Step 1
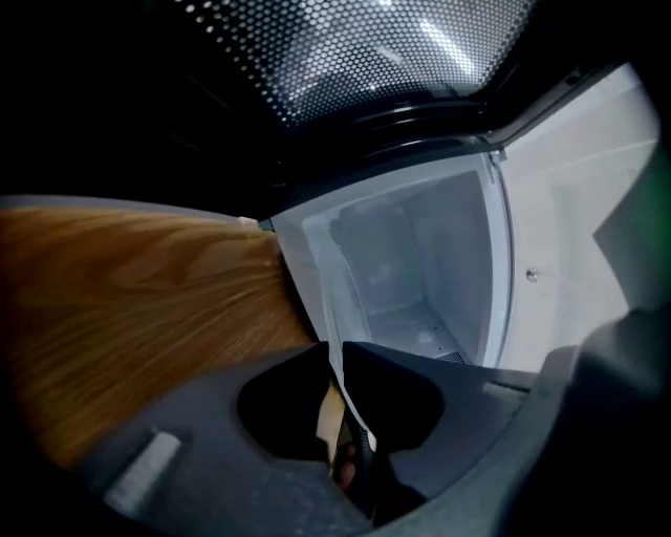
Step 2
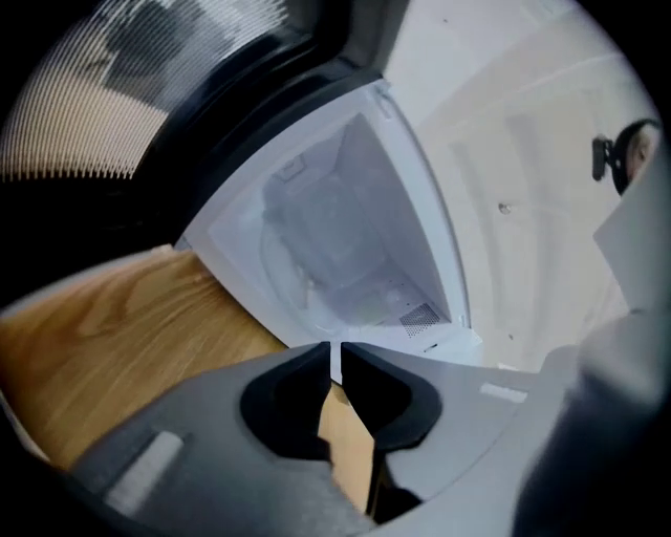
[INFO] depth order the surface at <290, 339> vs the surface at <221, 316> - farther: The surface at <290, 339>.
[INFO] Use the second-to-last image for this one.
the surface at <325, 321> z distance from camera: 6 inches.
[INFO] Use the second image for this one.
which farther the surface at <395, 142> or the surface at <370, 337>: The surface at <370, 337>.
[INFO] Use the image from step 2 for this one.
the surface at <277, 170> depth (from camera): 5 inches.
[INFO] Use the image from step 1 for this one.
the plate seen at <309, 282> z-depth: 6 inches.
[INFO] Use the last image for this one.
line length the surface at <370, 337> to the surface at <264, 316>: 8 inches.
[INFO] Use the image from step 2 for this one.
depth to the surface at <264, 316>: 6 inches.
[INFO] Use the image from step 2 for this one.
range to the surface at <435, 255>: 6 inches.
